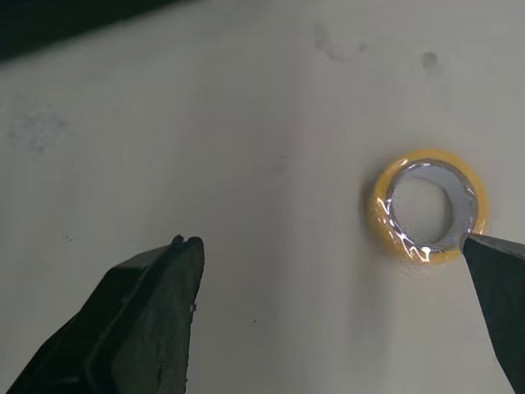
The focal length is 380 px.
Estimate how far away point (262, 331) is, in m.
0.15
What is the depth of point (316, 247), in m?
0.17
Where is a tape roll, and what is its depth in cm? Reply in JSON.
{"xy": [442, 168], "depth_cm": 17.4}
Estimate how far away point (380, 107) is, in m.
0.18
